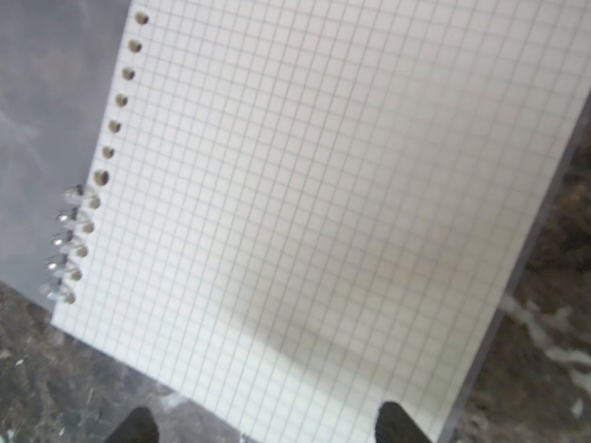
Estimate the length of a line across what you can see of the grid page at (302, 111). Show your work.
True size: about 15.3 cm
Endpoints: (125, 35), (535, 213)
Size in pixels = sqrt((535 - 125)^2 + (213 - 35)^2) = 447 px
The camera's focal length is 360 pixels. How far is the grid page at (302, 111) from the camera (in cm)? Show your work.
Depth = focal length * true size / size in pixels = 360 * 15.3 / 447 = 12.3 cm
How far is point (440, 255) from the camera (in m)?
0.110
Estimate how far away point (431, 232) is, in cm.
11.1
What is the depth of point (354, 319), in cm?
11.9
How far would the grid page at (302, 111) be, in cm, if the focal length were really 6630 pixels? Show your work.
Depth = focal length * true size / size in pixels = 6630 * 15.3 / 447 = 226.9 cm
